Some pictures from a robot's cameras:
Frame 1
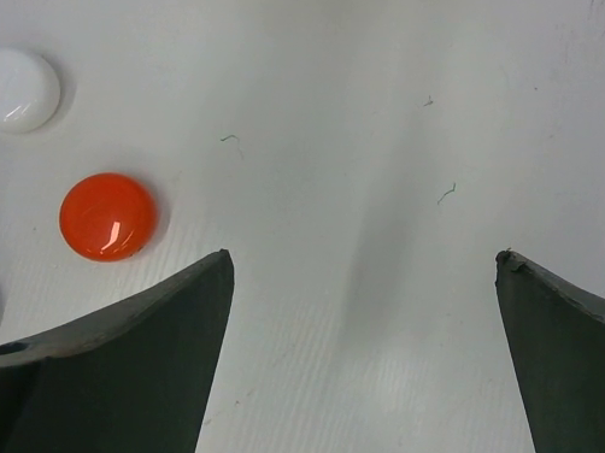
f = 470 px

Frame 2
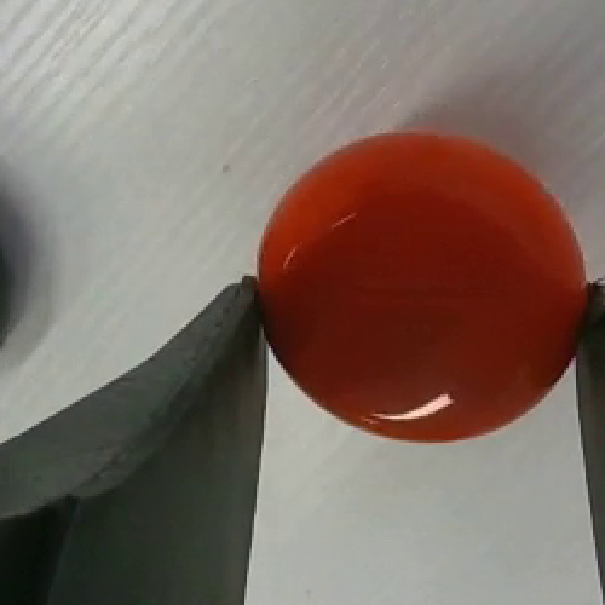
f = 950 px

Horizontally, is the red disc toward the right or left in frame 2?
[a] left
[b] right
b
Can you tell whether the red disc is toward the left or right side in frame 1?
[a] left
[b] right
a
